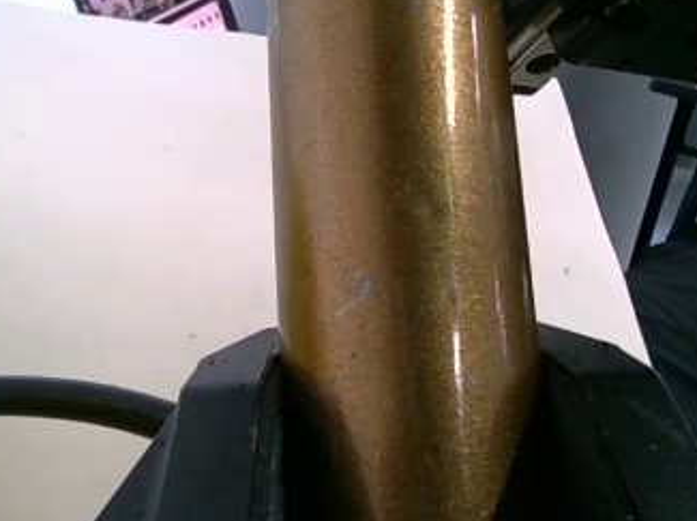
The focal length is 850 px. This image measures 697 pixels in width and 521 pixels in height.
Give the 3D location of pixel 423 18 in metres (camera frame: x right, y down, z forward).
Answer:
(0.008, -0.025, 0.086)

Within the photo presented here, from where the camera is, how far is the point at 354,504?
74mm

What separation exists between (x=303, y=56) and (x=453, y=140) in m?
0.019

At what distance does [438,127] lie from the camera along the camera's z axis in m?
0.083

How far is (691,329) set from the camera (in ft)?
2.322

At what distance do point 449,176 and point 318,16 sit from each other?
2.3 centimetres

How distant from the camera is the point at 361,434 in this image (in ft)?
0.248

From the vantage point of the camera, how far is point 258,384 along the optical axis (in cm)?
7.9

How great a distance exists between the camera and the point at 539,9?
0.398 feet

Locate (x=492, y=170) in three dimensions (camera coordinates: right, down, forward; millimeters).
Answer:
(14, -9, 86)

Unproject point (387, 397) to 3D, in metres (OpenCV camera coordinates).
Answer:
(0.003, 0.012, 0.075)

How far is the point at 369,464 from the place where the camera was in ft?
0.243

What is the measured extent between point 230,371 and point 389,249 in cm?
2.0

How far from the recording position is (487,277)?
8.1cm

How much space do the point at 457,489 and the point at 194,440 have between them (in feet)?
0.075

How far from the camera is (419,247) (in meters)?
0.079
